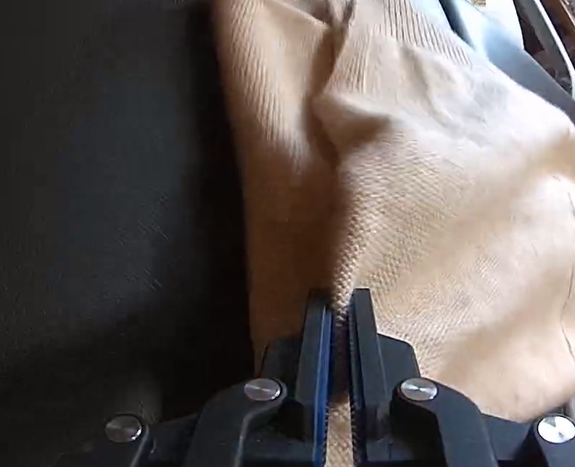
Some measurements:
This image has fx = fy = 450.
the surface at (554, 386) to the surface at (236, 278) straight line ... 0.20 metres.
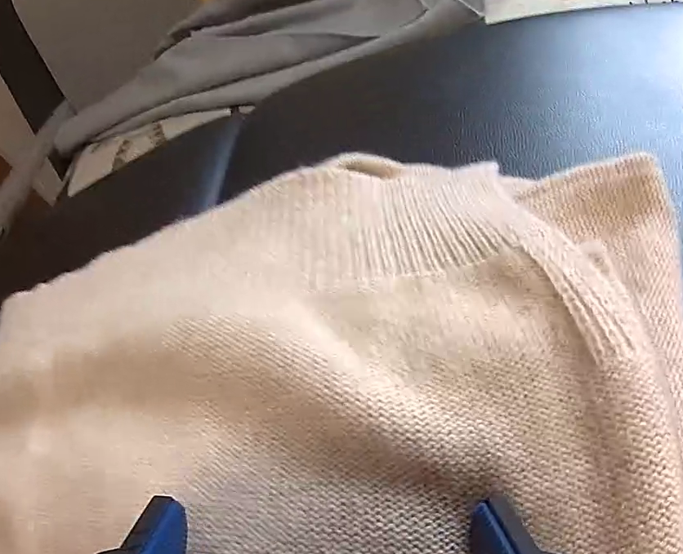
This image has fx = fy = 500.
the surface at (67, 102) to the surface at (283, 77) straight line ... 0.63 metres.
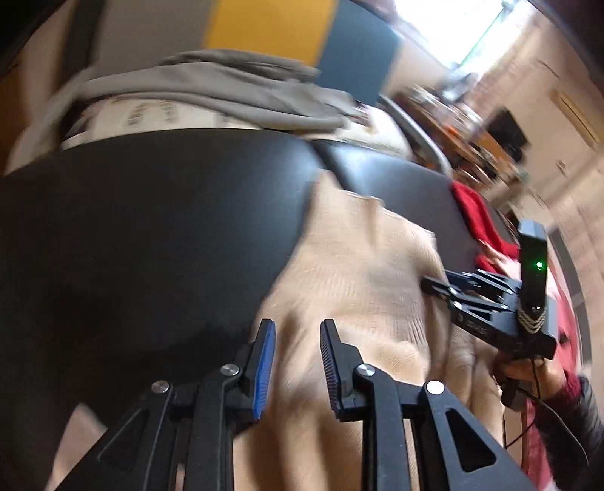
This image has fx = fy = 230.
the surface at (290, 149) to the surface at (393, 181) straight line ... 0.19 metres.
